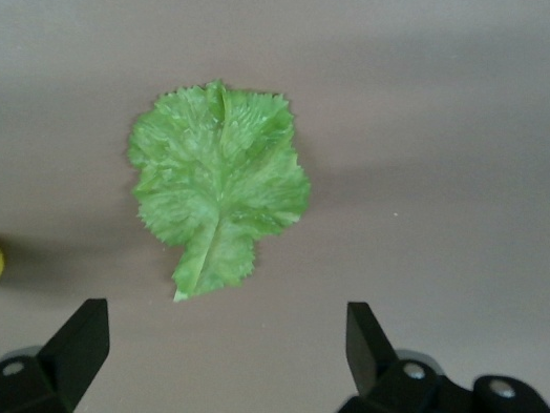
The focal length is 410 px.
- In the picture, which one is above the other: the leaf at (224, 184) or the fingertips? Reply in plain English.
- The leaf at (224, 184) appears above the fingertips in the picture.
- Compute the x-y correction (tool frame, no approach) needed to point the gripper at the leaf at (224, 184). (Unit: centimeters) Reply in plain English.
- Aiming the tool tip at the leaf at (224, 184) without moving forward requires 1 cm left and 3 cm up.
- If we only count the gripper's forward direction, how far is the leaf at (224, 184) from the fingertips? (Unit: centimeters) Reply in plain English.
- The forward offset of the leaf at (224, 184) from the gripper's fingertips along the approach axis is 11 cm.
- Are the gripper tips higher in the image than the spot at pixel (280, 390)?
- Yes.
